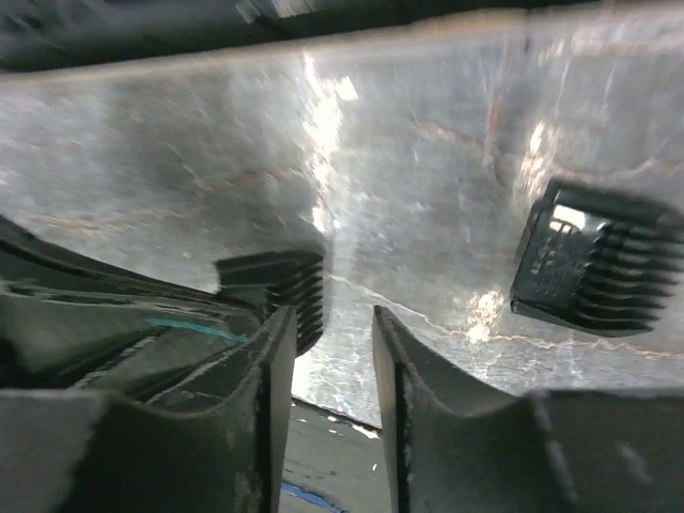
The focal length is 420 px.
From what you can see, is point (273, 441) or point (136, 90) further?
point (136, 90)

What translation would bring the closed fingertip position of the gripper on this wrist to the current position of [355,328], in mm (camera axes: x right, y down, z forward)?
(9, 11, 40)

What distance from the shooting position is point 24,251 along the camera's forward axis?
0.127 metres

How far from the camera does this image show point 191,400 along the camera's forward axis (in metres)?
0.071

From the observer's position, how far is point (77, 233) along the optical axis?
22.1 cm

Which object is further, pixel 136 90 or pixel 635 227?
pixel 136 90

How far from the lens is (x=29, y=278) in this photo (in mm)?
118

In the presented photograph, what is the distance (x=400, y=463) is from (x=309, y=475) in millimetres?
169

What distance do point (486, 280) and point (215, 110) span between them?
13.0 cm

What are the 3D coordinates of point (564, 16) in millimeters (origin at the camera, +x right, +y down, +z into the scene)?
(69, -74, 126)

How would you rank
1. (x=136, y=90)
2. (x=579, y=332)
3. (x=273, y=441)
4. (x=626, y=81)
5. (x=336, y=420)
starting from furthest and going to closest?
(x=336, y=420) → (x=136, y=90) → (x=579, y=332) → (x=626, y=81) → (x=273, y=441)

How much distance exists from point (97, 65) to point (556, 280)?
16.4 cm

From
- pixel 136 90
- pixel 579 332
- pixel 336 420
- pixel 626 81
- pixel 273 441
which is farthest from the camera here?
pixel 336 420

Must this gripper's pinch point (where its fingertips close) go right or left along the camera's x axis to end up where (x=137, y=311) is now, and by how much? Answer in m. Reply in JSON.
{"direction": "left", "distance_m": 0.065}

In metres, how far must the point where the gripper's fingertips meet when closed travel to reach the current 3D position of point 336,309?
0.040

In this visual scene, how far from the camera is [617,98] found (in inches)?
5.11

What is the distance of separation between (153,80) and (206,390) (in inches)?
5.94

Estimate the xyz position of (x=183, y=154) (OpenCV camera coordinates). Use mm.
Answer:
(-69, -46, 185)

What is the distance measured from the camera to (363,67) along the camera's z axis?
0.490 ft

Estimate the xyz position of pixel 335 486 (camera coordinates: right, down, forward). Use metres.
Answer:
(-0.003, 0.125, 0.227)

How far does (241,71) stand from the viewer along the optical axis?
16.3cm

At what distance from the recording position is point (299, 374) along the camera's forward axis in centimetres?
20.9

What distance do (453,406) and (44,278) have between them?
0.395 feet

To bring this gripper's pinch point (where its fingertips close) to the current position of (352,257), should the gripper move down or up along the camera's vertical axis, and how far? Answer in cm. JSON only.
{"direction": "up", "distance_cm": 2.1}

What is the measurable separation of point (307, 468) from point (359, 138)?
17.8 centimetres

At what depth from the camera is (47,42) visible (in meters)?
0.121

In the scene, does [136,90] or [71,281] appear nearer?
[71,281]
